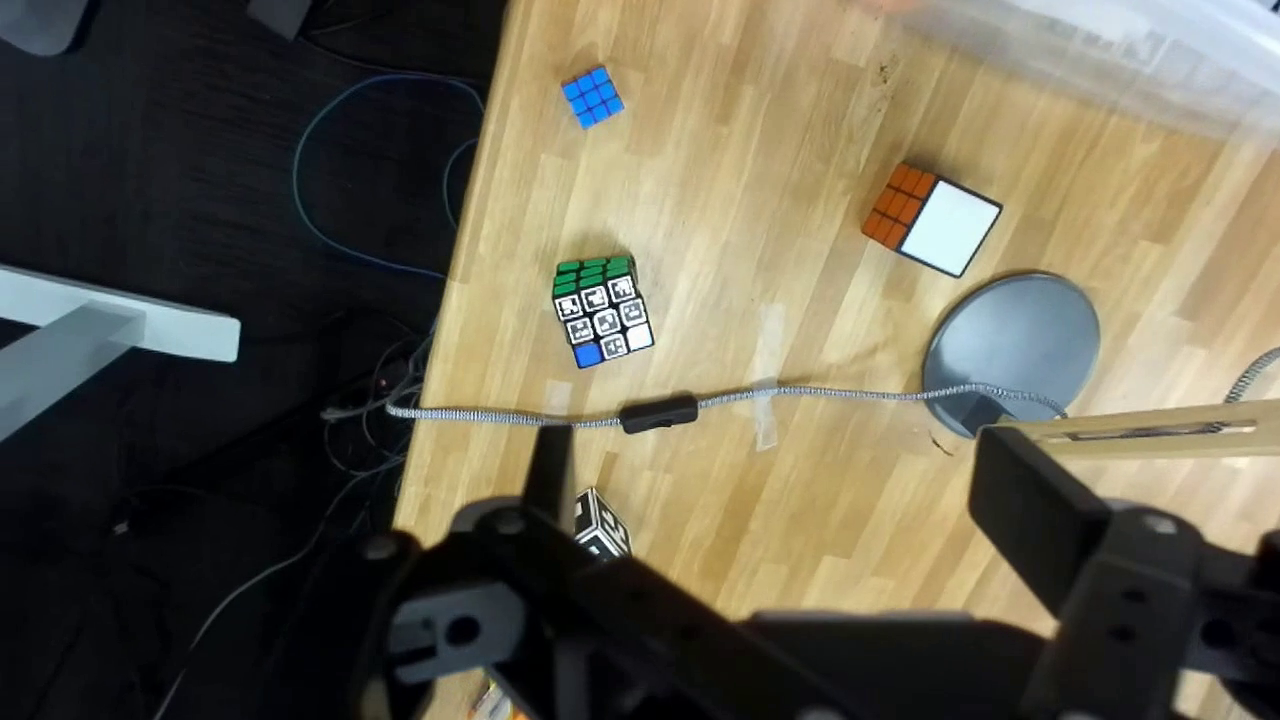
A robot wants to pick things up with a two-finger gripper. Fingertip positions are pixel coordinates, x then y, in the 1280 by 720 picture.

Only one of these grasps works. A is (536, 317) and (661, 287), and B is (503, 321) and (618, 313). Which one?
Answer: A

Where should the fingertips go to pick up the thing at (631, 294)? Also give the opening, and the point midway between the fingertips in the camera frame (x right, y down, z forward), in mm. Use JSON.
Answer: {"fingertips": [[547, 320], [655, 294]], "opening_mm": 77, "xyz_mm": [-27, -40, 511]}

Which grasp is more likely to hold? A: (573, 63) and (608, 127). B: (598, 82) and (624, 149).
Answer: A

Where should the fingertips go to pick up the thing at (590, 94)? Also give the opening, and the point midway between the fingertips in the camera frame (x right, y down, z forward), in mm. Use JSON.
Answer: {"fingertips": [[556, 114], [625, 77]], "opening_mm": 50, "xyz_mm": [-32, -173, 474]}

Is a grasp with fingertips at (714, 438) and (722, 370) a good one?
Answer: No

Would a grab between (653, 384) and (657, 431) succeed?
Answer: Yes

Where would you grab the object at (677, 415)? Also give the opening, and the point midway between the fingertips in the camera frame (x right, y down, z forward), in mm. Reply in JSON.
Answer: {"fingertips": [[649, 435], [669, 377]], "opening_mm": 52, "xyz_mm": [15, 34, 573]}

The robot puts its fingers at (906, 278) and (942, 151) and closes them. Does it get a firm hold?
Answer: Yes

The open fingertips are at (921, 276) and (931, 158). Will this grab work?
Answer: Yes

